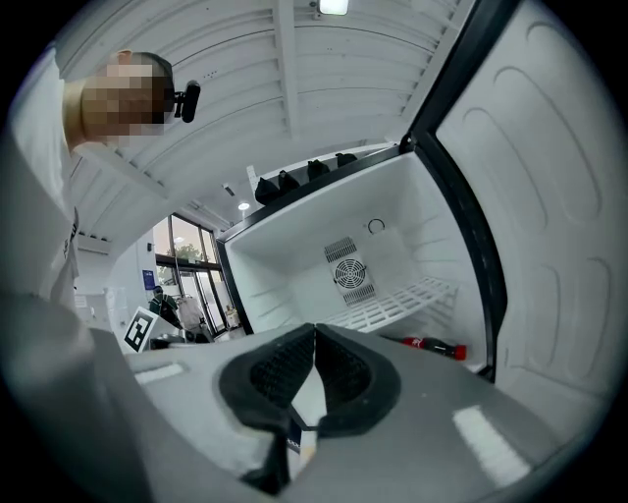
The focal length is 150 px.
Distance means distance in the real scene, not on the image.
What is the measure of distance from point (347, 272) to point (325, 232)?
0.131 metres

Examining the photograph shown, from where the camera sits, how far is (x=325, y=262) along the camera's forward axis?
0.422 m

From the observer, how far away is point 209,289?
450.3 cm

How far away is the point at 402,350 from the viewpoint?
0.063 m

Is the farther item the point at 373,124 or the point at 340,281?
the point at 373,124

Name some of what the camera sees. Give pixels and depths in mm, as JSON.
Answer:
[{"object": "shelf", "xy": [404, 298], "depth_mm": 277}, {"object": "bottle", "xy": [432, 346], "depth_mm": 215}]

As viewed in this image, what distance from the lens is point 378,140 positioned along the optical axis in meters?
1.961

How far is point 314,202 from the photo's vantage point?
242 millimetres

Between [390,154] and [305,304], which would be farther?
[305,304]

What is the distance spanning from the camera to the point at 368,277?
391 millimetres

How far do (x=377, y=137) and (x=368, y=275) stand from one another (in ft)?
8.326

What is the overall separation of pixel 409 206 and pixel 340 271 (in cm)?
23.8

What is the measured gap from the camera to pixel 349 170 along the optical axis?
8.47 inches

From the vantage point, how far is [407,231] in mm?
324

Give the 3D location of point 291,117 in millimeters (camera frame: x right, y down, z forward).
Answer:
(-245, -1441, 1273)

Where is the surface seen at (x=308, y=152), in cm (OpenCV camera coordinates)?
(-8.4, -138.3, 187.1)

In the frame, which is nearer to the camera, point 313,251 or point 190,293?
point 313,251

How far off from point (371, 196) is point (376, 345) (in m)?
0.295
